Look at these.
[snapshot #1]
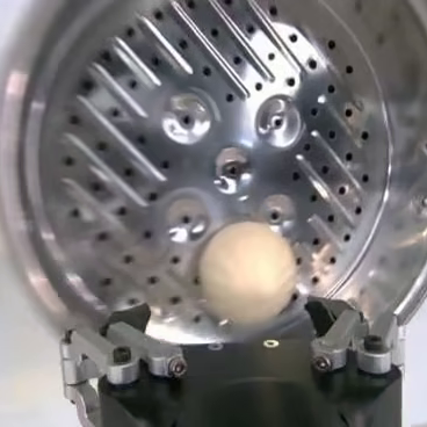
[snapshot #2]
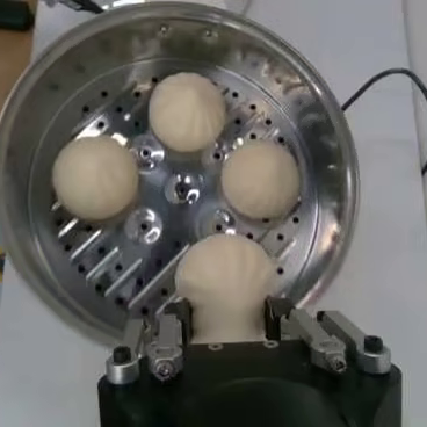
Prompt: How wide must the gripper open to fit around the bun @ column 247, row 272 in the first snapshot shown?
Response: 7.2 cm

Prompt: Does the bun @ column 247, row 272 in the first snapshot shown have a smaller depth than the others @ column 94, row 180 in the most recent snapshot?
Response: Yes

